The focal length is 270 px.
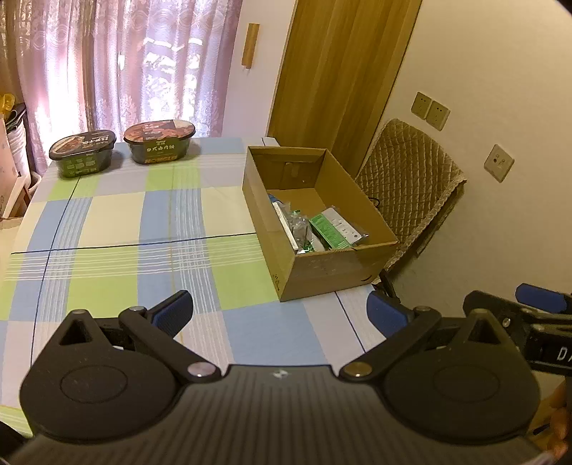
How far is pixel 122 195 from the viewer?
57.2cm

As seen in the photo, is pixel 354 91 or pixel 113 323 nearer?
pixel 113 323

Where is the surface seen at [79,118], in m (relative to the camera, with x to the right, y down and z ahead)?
(-1.236, -0.669, 1.189)

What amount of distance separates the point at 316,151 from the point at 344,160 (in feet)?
1.779

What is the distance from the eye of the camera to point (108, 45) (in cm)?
99.6

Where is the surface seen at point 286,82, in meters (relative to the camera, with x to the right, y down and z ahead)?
(0.020, -0.484, 0.800)

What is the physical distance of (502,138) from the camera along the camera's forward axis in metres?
0.554

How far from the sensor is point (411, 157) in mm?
856

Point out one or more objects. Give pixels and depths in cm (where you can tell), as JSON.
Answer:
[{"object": "green-and-white carded pack", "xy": [336, 229]}, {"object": "cardboard box", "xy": [318, 229], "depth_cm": 52.3}, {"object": "tabletop", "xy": [143, 221], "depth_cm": 53.1}]

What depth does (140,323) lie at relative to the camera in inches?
3.11

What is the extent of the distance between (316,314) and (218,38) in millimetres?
1542

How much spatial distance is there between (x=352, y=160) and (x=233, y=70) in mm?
833

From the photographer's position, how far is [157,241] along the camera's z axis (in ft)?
1.652

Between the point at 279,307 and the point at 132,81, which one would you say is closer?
the point at 279,307

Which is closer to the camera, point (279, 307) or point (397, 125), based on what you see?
point (279, 307)

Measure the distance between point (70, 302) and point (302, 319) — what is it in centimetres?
42.6

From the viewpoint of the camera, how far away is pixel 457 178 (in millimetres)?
682

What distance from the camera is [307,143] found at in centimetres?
101.1
